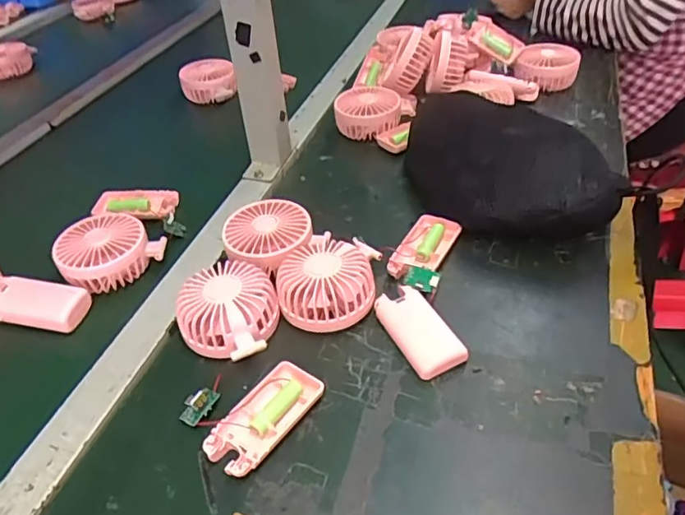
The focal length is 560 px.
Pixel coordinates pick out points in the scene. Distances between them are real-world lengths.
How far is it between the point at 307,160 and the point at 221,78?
0.217m

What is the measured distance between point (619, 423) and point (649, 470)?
0.037 m

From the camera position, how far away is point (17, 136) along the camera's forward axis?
768 mm

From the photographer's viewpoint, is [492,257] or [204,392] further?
[492,257]

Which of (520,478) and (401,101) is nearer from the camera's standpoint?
(520,478)

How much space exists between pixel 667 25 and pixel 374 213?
623 millimetres

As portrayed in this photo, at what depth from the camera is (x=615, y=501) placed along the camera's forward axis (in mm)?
364

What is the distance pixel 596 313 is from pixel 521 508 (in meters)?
0.193

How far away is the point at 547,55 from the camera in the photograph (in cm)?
78.7

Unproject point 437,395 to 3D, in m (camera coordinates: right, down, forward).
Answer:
(0.074, 0.107, 0.438)

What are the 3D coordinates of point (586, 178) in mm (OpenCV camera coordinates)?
(227, -73, 522)

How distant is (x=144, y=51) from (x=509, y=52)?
54.3 cm

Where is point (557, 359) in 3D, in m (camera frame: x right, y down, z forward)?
(0.172, 0.082, 0.450)

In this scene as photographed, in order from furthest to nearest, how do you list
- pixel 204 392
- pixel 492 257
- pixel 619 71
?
pixel 619 71 > pixel 492 257 > pixel 204 392

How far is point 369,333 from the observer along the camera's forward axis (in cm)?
49.0

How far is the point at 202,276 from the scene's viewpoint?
1.626 feet

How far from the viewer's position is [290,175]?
682 mm

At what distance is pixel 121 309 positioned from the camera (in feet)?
1.835

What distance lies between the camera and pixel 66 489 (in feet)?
1.308

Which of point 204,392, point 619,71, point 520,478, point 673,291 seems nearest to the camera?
point 520,478

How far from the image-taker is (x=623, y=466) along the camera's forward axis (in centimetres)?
38.1

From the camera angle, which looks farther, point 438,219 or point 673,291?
point 673,291

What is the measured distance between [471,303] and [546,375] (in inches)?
3.67
